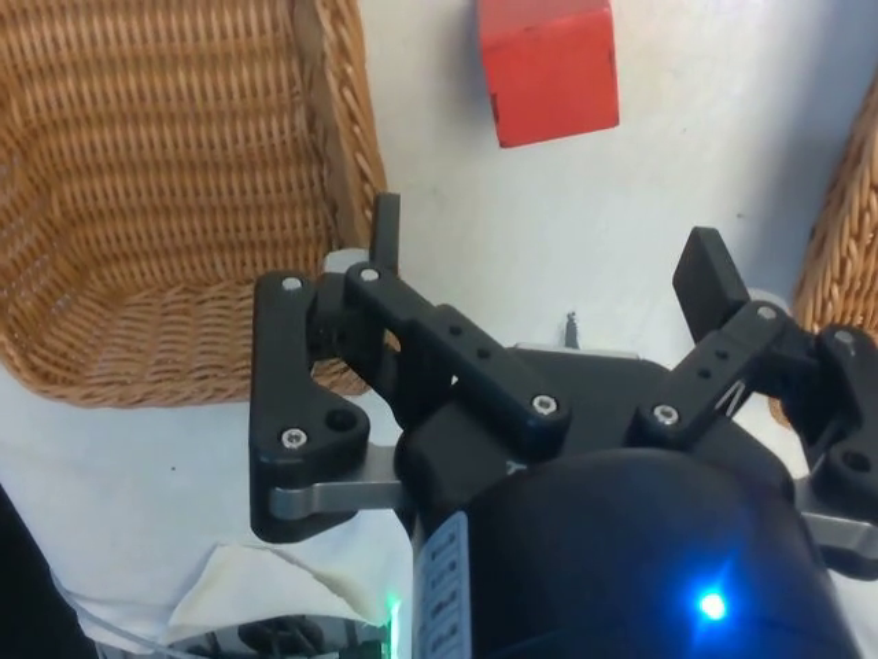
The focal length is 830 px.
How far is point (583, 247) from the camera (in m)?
0.425
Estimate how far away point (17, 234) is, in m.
0.386
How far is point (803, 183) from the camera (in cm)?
39.9
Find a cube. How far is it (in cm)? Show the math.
Pixel: (549, 70)
Edges: (486, 74), (615, 64)
Apparent span = √((615 − 486)² + (74 − 64)²) = 129 px
True span ≈ 4.7 cm
Distance from the camera = focal length × true span ÷ apparent span = 830 × 4.7 ÷ 129 = 30.2 cm
